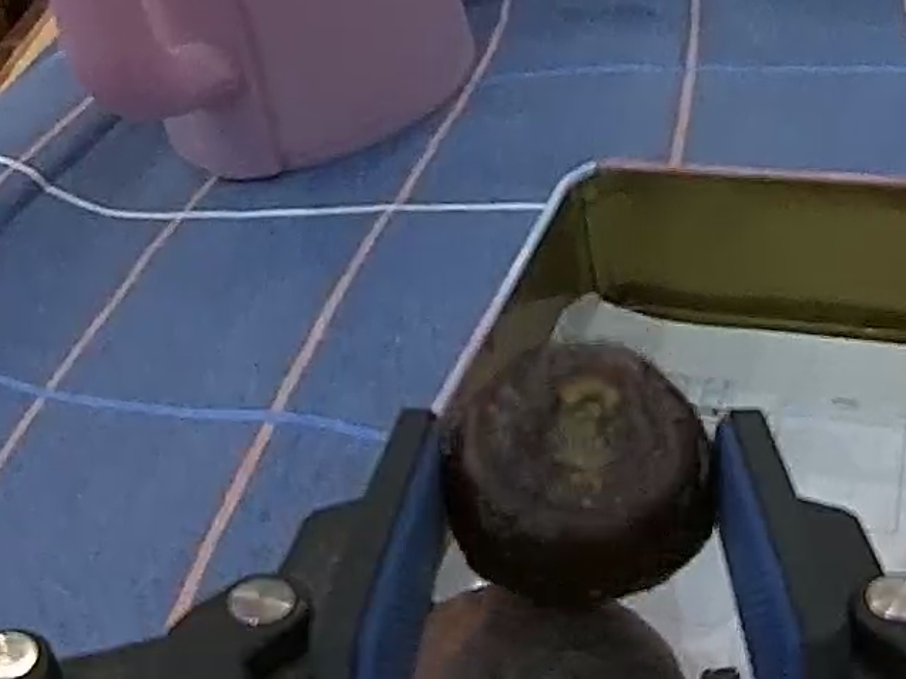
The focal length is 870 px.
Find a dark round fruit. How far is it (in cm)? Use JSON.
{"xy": [573, 464], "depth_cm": 10.8}
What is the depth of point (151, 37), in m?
0.240
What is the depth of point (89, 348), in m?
0.240
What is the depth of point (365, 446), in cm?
19.5
